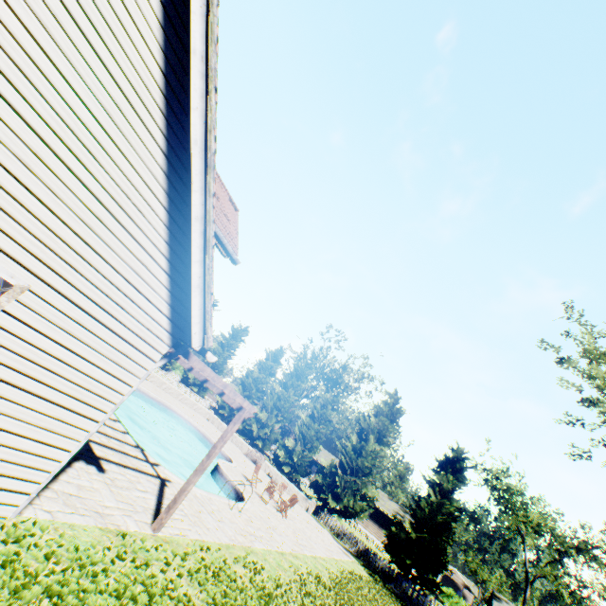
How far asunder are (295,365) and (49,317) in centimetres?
3257

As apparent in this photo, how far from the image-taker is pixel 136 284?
14.9 ft

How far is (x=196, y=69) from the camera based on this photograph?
3.95 m

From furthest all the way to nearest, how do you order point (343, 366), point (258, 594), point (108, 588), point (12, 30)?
1. point (343, 366)
2. point (258, 594)
3. point (108, 588)
4. point (12, 30)

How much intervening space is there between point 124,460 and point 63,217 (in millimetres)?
7624

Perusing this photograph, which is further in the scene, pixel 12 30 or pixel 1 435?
pixel 1 435

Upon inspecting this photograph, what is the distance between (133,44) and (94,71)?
0.63 m

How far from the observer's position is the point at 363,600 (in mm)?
13094

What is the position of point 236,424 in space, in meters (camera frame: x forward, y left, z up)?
(7.38, 1.62, -2.96)

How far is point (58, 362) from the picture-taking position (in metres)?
4.08

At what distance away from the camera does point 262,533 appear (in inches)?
455

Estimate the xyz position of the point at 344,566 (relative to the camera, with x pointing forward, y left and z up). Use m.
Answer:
(16.81, -2.29, -14.63)

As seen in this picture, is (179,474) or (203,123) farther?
(179,474)

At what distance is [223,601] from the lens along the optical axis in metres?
5.98

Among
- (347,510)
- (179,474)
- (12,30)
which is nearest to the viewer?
(12,30)

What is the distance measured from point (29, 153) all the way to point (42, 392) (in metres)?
2.96

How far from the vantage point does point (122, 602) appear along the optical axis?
4117 mm

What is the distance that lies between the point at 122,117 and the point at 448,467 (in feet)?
105

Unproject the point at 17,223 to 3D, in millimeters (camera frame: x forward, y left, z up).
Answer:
(3398, 3202, 887)

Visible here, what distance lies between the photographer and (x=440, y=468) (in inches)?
1009

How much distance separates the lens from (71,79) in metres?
3.39

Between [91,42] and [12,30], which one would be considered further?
[91,42]

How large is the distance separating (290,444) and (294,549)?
1820cm
